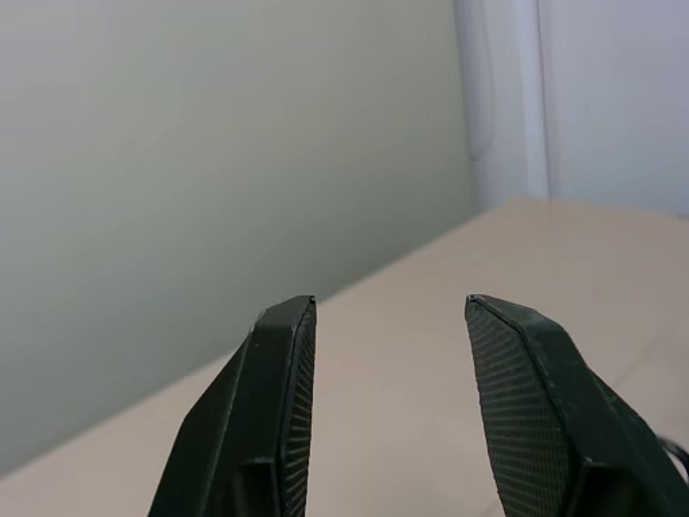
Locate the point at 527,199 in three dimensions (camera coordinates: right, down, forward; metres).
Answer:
(0.336, -0.109, 0.982)

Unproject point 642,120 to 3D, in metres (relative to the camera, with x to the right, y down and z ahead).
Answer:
(0.499, -0.232, 0.892)

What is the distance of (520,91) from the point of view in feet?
3.26

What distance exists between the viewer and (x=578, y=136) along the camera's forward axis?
38.74 inches

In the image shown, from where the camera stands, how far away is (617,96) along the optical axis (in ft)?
2.97

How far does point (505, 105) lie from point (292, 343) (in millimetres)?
1048

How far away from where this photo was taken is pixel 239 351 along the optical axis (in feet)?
0.25

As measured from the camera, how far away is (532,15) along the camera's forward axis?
938 mm

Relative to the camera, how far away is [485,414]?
0.09m

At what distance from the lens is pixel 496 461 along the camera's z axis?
0.09 meters

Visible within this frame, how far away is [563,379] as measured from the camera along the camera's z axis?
6.8 centimetres

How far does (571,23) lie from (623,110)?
6.85 inches

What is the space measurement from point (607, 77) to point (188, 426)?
101.5 centimetres

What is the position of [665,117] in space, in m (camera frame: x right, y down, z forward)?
(0.522, -0.230, 0.866)

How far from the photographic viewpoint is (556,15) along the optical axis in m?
0.92
